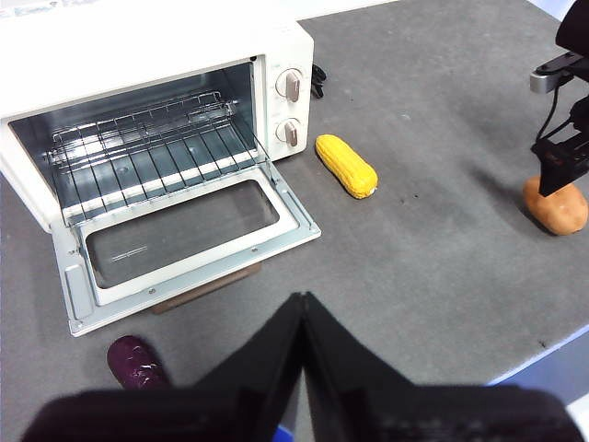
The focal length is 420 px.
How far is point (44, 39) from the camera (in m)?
0.457
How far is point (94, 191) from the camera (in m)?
0.557
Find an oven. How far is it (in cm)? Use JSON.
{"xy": [157, 138], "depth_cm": 61.8}
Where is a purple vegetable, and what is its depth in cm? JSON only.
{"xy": [136, 362], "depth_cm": 41.8}
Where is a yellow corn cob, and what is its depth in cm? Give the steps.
Location: (347, 166)
Edges: (334, 176), (356, 154)
Size in the image = √((356 - 334)² + (176 - 154)²) = 31 px
Real size ≈ 4.5 cm
Depth = focal length · real size / size in the image = 420 · 4.5 / 31 = 61.0 cm
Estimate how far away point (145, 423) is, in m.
0.052
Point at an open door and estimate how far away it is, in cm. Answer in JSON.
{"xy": [185, 235], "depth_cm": 55.8}
